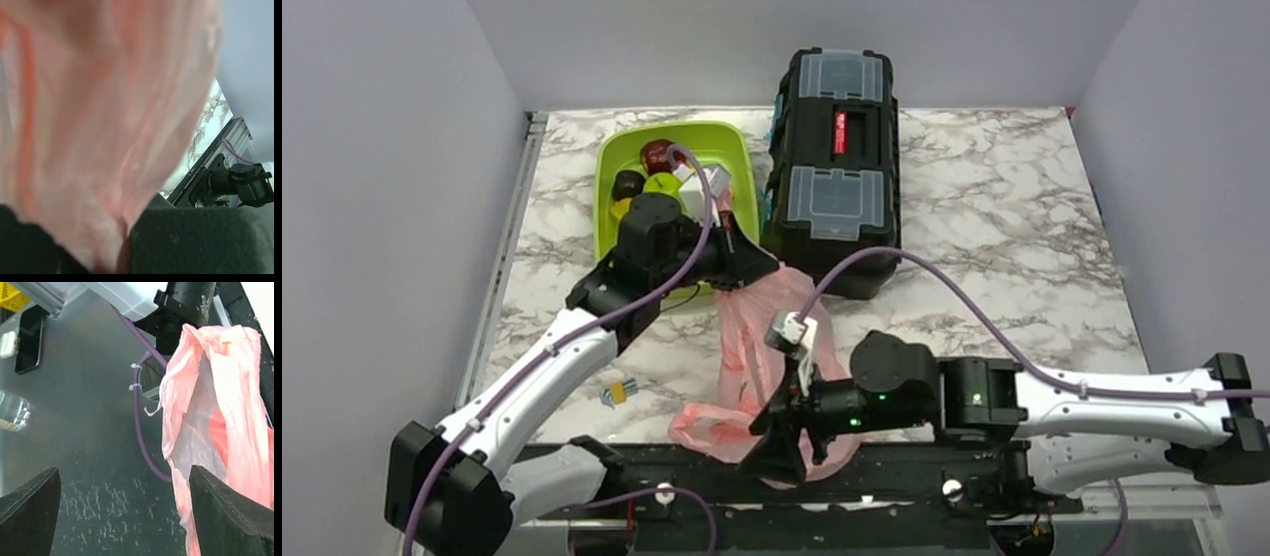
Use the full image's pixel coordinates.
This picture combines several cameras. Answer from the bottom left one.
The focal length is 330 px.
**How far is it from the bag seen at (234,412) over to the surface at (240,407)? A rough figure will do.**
4 mm

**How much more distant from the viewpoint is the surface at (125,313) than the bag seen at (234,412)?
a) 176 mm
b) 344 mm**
a

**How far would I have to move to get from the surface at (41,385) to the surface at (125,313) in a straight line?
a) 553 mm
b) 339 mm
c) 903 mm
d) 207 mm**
b

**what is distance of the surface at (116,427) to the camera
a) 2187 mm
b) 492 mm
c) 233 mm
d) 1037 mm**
b

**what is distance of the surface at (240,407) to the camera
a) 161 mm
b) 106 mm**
a

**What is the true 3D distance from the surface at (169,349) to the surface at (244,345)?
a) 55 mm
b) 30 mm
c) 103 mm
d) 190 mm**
d

